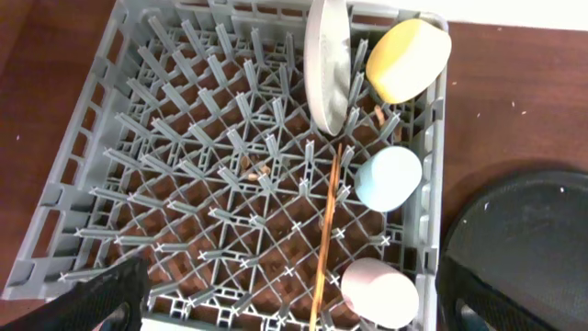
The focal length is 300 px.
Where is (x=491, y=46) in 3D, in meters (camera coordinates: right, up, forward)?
(0.347, 0.211, 0.520)

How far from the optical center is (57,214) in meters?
0.41

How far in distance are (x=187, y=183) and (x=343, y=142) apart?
0.25 m

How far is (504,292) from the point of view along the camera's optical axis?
6.8 cm

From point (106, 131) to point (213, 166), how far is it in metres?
0.17

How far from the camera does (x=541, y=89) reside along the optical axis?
19.50 inches

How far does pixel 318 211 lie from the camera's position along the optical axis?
1.442ft

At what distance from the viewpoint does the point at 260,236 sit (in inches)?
16.89

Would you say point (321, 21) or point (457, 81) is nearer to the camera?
point (321, 21)

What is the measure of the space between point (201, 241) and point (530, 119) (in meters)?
0.56

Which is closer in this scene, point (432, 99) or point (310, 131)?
point (432, 99)

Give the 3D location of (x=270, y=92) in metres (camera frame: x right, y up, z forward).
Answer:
(-0.040, 0.122, 0.493)

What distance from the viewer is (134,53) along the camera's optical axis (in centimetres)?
49.1

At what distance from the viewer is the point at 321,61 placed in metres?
0.32

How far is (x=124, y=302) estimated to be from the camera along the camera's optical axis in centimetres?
8.2

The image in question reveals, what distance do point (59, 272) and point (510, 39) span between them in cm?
80.5

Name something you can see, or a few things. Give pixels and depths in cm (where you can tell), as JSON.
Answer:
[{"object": "chopsticks", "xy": [326, 230], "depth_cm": 42.1}, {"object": "yellow bowl", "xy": [408, 60], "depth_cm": 38.2}, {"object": "white plate", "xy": [328, 63]}, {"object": "pink-white cup", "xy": [380, 291], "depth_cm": 32.2}, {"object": "blue cup", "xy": [389, 177], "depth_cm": 34.1}]
